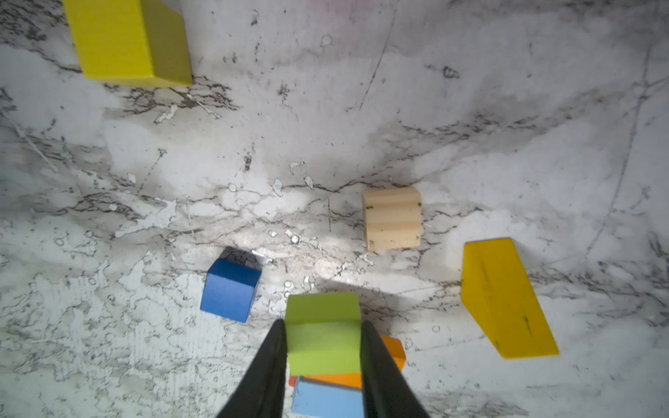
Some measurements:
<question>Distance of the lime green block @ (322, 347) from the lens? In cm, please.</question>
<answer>Approximately 9.3 cm</answer>
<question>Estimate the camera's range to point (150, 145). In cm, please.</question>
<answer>Approximately 13.2 cm</answer>
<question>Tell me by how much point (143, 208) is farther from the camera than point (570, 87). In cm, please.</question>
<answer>Approximately 2.5 cm</answer>
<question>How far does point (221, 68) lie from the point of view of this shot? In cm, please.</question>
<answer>Approximately 11.9 cm</answer>
